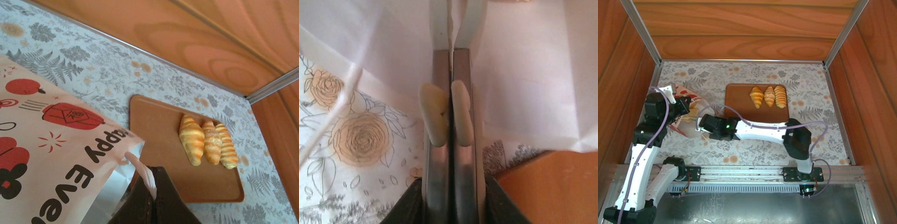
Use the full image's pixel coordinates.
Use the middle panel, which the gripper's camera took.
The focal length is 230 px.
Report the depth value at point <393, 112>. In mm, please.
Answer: 170 millimetres.
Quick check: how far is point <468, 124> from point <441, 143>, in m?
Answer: 0.012 metres.
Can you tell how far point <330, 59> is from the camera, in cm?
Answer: 14.9 centimetres.
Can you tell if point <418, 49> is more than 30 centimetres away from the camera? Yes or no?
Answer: No.
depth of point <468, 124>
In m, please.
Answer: 0.084 metres.
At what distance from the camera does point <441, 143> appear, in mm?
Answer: 83 millimetres.
